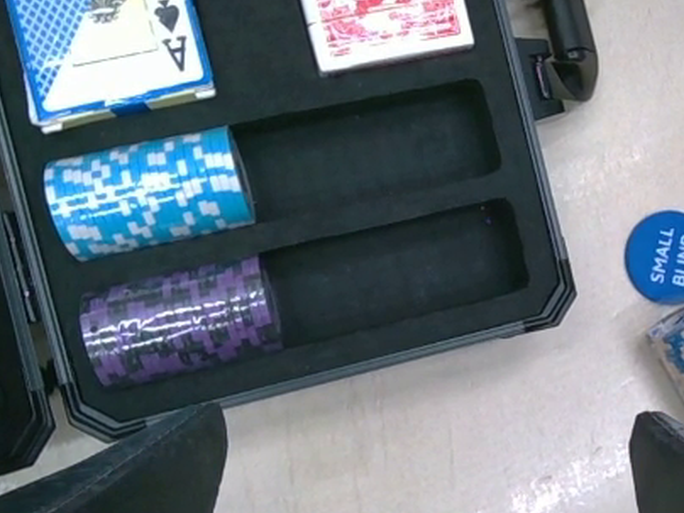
Which is at less depth: the spot at pixel (207, 68) or the spot at pixel (329, 397)?
1) the spot at pixel (329, 397)
2) the spot at pixel (207, 68)
2) the spot at pixel (207, 68)

Could you estimate how far the spot at pixel (55, 137) is from the camera?
1) 14.9 cm
2) 61.4 cm
3) 30.2 cm
3) 30.2 cm

closer to camera: the spot at pixel (672, 403) or the spot at pixel (9, 21)?
1) the spot at pixel (672, 403)
2) the spot at pixel (9, 21)
2) the spot at pixel (9, 21)

Between the spot at pixel (55, 137) and the spot at pixel (672, 403), how far is it?
1) 49.6 cm
2) 30.7 cm
2) 30.7 cm

What is the depth value of the spot at pixel (285, 259)?
1) 32.0 cm
2) 18.7 cm
1) 32.0 cm

What's the as-the-crow-flies distance from the spot at pixel (329, 397) to the spot at pixel (207, 68)?
1) 26.4 cm
2) 15.4 cm
3) 45.2 cm
2) 15.4 cm

